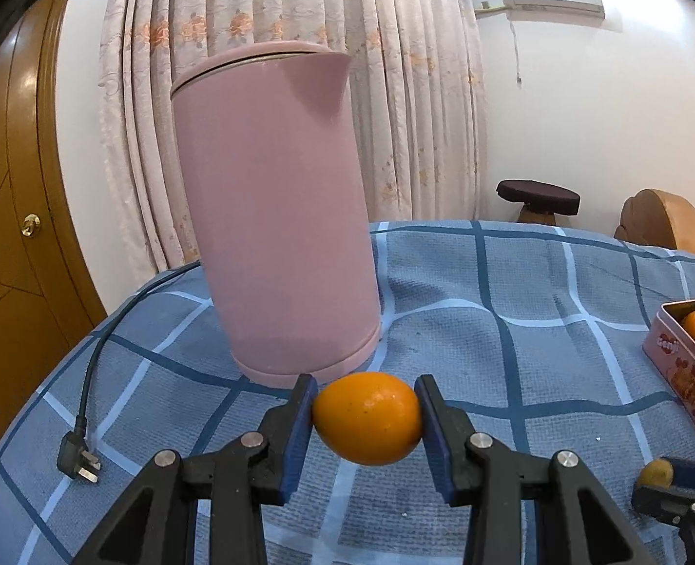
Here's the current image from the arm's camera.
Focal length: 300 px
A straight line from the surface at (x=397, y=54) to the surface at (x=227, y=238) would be 145.5 centimetres long.
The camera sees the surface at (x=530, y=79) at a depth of 164.0 centimetres.
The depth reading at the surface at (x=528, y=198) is 164.0 centimetres.
